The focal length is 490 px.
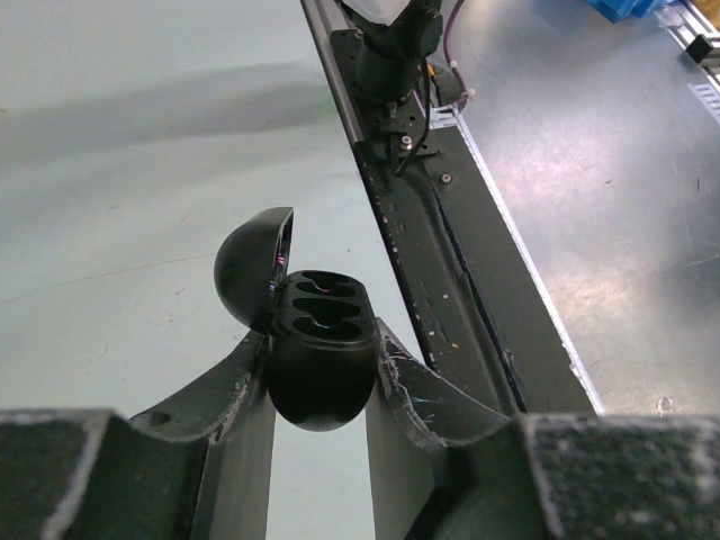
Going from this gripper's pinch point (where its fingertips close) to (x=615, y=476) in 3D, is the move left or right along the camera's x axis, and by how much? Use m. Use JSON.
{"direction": "right", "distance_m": 0.028}

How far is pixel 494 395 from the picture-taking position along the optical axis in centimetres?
39.3

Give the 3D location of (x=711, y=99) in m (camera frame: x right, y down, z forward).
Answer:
(0.445, -0.216, 0.638)

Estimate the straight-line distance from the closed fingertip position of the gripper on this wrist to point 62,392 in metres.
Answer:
0.286

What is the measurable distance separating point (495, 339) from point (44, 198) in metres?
0.410

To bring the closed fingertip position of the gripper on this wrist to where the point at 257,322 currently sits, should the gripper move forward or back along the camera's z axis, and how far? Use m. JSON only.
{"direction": "back", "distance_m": 0.031}

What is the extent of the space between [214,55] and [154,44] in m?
0.067

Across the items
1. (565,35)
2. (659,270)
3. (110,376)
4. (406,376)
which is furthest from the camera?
(565,35)

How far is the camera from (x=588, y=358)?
424mm

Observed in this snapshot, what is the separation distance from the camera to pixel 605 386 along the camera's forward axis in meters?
0.414

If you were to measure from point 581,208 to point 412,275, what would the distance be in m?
0.205

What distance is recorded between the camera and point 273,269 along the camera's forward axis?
0.391 feet

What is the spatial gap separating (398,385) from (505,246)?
1.296 feet

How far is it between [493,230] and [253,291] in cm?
38.8

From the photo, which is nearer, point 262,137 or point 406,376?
point 406,376

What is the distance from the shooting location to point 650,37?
2.253ft

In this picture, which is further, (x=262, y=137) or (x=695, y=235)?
(x=695, y=235)

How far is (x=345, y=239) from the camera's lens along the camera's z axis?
44.3 centimetres

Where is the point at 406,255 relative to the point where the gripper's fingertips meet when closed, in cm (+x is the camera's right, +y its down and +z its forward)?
(5.2, -3.2, 29.3)

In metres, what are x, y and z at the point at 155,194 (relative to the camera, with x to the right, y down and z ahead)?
(-0.187, -0.069, 0.430)

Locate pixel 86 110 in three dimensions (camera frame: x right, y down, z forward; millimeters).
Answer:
(-273, -158, 463)

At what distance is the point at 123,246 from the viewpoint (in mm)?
399

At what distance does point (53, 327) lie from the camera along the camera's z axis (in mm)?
356

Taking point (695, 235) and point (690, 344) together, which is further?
point (695, 235)

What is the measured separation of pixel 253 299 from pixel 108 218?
1.165 feet

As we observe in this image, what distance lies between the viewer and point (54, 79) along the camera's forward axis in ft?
1.557

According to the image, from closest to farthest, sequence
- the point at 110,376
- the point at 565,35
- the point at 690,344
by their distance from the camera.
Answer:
the point at 110,376, the point at 690,344, the point at 565,35
